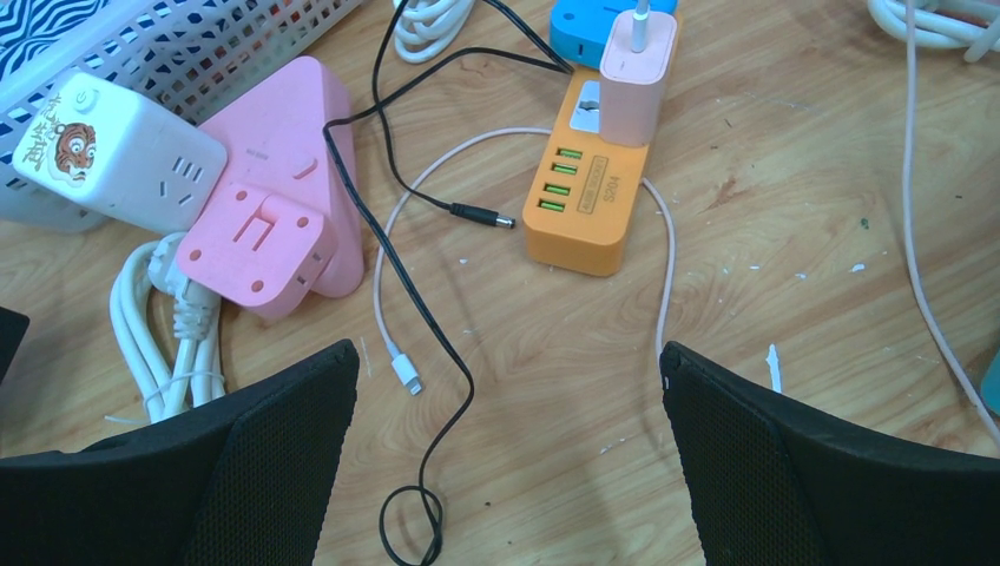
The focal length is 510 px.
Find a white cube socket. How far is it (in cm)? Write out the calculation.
Position in the image: (118, 147)
Edge pixels: (92, 210), (150, 99)
Apparent size = sqrt((150 - 92)^2 + (210 - 99)^2) = 125 px
Actual size ≈ 5.7 cm
Depth = focal length * actual size / apparent size = 510 * 5.7 / 125 = 23.3 cm
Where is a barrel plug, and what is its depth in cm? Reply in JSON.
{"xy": [484, 215], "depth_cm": 27.6}
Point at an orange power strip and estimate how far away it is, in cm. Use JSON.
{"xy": [586, 202], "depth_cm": 23.7}
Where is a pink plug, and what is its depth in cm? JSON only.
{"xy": [636, 83], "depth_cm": 21.0}
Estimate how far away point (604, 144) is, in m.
0.25
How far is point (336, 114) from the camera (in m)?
0.28
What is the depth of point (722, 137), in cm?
28.1
